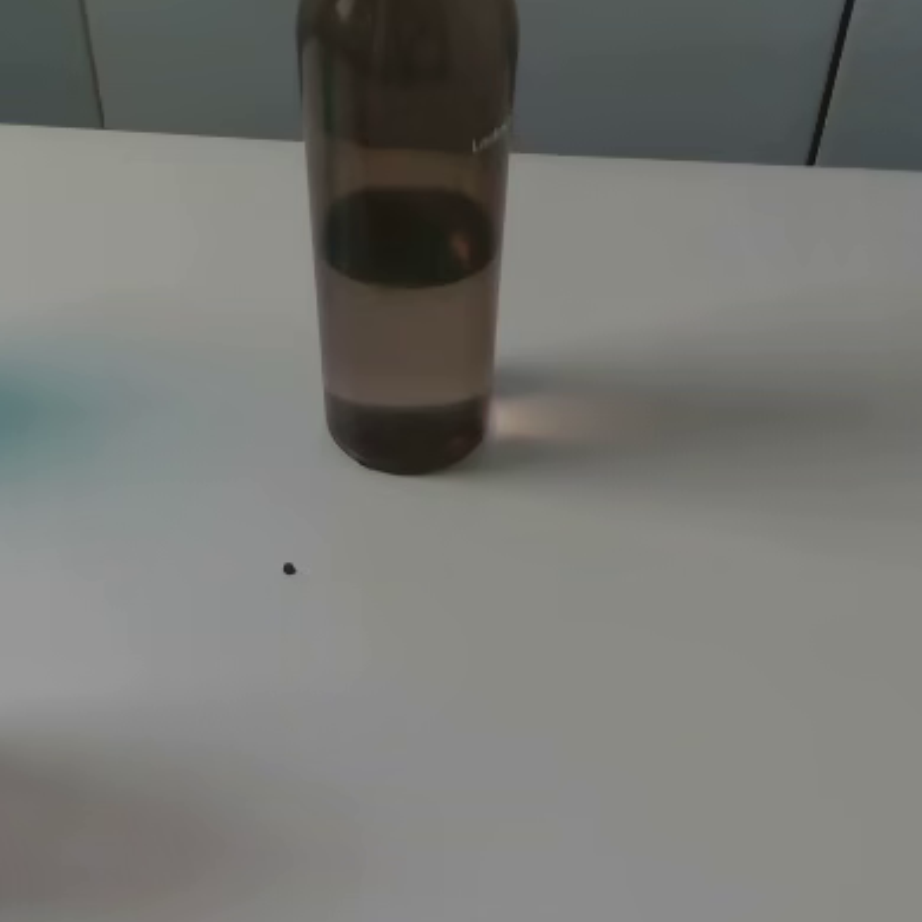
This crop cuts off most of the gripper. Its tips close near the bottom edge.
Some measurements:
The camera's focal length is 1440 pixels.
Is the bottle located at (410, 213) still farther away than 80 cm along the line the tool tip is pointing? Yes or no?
no
